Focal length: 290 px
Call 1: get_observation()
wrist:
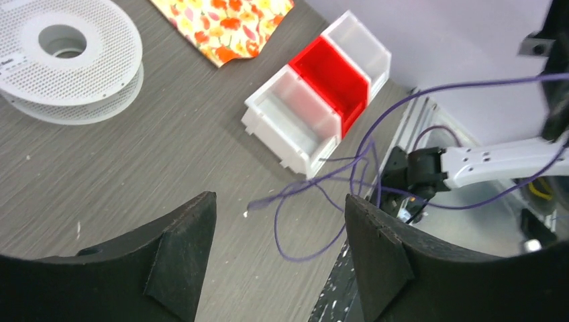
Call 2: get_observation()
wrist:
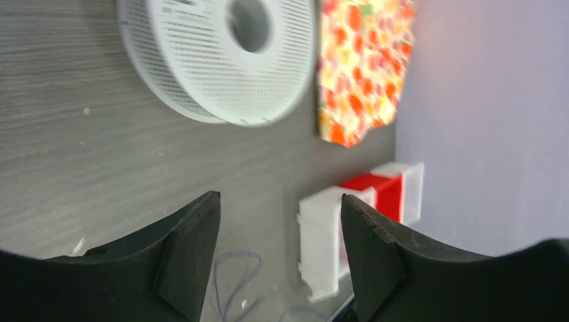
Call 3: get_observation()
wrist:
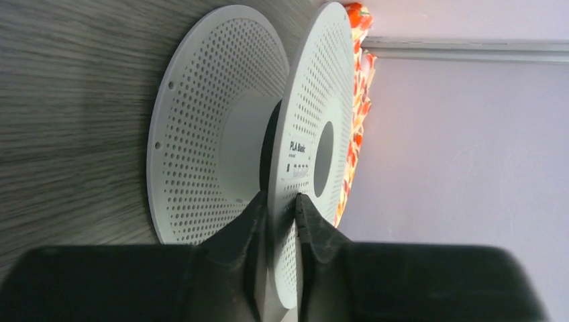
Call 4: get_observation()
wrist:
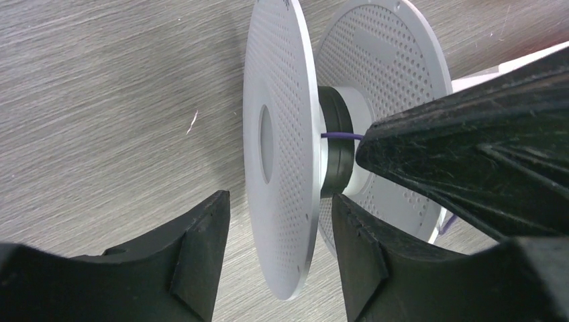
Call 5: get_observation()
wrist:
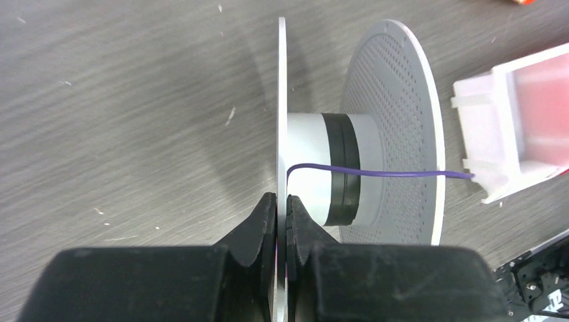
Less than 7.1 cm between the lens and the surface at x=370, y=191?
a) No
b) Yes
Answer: a) No
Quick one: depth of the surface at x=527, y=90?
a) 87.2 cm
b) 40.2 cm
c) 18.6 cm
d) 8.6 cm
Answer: b) 40.2 cm
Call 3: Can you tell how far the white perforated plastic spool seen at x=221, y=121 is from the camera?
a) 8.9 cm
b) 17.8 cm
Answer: b) 17.8 cm
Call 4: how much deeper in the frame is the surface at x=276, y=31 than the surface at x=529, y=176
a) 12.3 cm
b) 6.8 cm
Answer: b) 6.8 cm
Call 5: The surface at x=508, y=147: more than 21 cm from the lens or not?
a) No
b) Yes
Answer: b) Yes
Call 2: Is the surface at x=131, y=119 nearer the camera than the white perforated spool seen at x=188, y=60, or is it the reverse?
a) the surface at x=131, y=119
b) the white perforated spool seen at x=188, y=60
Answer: b) the white perforated spool seen at x=188, y=60
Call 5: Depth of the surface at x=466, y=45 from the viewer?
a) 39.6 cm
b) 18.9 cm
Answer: a) 39.6 cm
